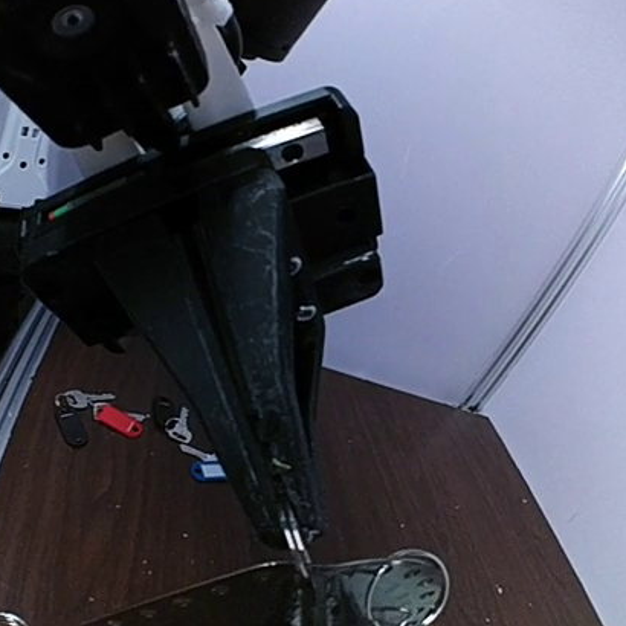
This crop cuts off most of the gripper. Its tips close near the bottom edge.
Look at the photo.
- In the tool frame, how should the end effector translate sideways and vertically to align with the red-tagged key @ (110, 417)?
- 7.4 in left, 7.3 in down
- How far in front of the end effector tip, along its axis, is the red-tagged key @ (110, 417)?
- 12.9 in
